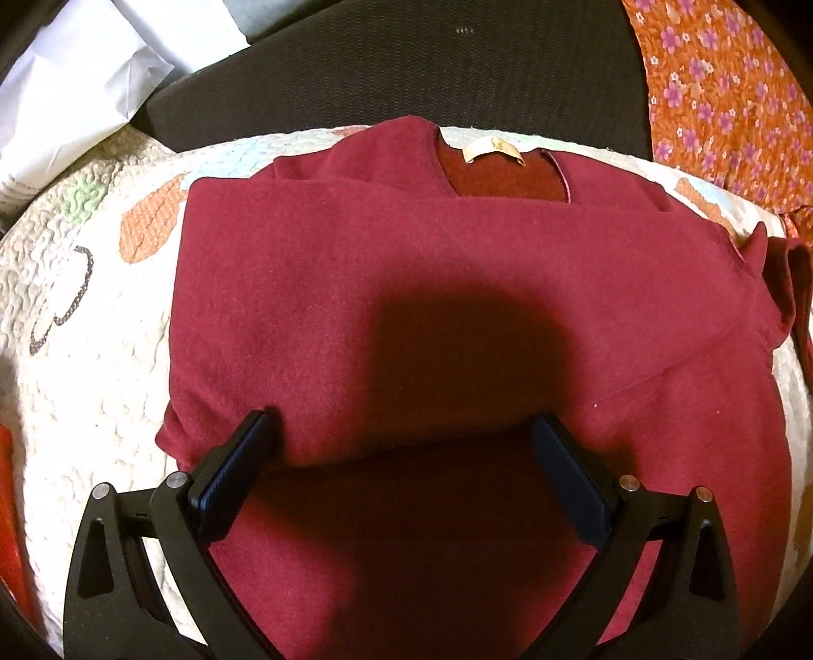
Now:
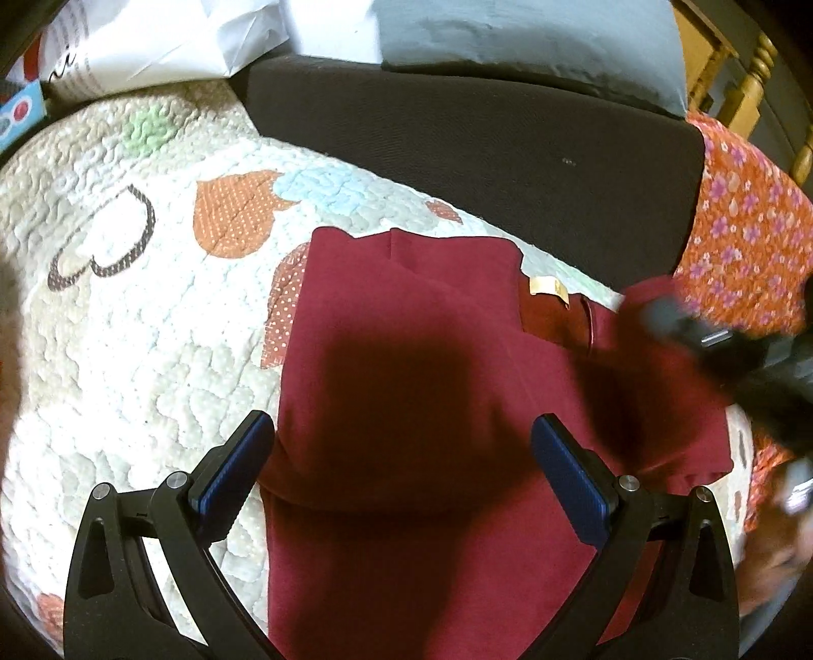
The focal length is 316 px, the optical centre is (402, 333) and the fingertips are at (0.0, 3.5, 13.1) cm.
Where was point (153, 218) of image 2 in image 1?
[91, 260]
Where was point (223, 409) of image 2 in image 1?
[145, 390]
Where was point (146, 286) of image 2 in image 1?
[90, 313]
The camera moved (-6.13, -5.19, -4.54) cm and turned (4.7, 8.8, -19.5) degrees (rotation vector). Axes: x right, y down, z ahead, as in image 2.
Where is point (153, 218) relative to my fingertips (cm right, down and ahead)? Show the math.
Same point in image 1: (91, 260)
Lens distortion: too large to triangulate
Depth ~ 18.0 cm
Right of the camera ~ -19.8 cm
Down from the camera ~ -9.2 cm
Offset = (right, down, depth) - fingertips = (-19.8, -9.2, 18.0) - (0.0, 3.5, 13.1) = (-19.8, -12.7, 4.9) cm
Between the fingers? no
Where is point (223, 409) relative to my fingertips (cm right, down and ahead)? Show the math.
Same point in image 1: (145, 390)
Lens distortion: too large to triangulate
Depth ~ 14.6 cm
Right of the camera ~ -9.6 cm
Down from the camera ~ 4.0 cm
Offset = (right, down, depth) - fingertips = (-9.6, 4.0, 14.6) - (0.0, 3.5, 13.1) = (-9.6, 0.5, 1.5) cm
Between the fingers? no
